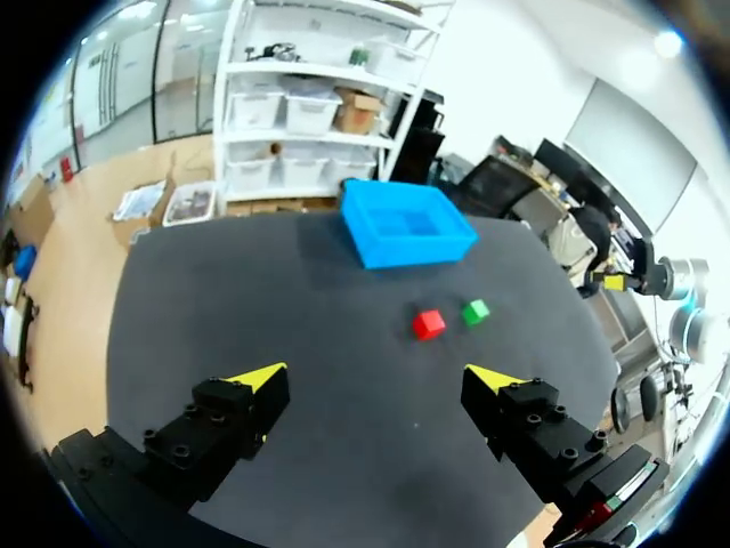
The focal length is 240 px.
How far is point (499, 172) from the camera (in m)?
1.113
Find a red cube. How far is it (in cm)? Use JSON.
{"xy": [429, 324], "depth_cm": 32.1}
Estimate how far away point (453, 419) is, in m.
0.270
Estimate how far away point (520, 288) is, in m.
0.508
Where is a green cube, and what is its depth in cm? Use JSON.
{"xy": [475, 313], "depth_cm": 36.8}
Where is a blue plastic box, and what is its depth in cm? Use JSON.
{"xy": [402, 225], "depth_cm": 49.7}
